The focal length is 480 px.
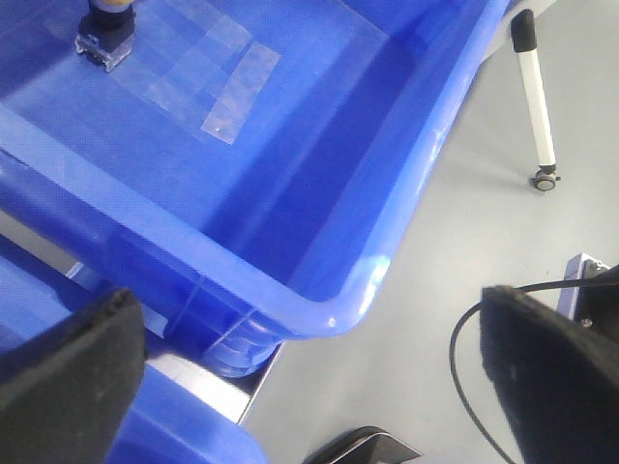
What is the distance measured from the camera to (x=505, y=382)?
0.099 meters

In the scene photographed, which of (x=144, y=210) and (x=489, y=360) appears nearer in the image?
(x=489, y=360)

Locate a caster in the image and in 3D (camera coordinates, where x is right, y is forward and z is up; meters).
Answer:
[545, 180], at (0.699, 1.424, 0.096)

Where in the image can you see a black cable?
(453, 354)

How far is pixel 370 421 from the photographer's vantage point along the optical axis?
3.345 ft

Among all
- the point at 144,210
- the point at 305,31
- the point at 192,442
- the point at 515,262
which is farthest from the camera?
the point at 515,262

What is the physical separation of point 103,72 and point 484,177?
4.065 ft

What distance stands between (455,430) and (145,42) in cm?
101.0

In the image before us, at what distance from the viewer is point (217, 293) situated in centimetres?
20.7

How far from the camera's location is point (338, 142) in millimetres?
443

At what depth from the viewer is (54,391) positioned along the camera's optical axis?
0.073 meters

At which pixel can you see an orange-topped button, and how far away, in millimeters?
[107, 17], 326 millimeters

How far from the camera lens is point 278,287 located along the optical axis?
0.192 meters

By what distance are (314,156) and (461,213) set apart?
99.6 centimetres

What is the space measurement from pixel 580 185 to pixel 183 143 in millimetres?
1448

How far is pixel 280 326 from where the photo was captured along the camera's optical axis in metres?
0.202

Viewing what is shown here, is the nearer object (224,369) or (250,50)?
(224,369)

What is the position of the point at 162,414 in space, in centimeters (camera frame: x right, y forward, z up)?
(-4.9, 16.1, -6.8)

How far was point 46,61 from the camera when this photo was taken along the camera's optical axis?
0.351 metres

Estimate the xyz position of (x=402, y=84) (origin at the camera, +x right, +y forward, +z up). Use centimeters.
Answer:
(9.8, 50.5, 13.5)
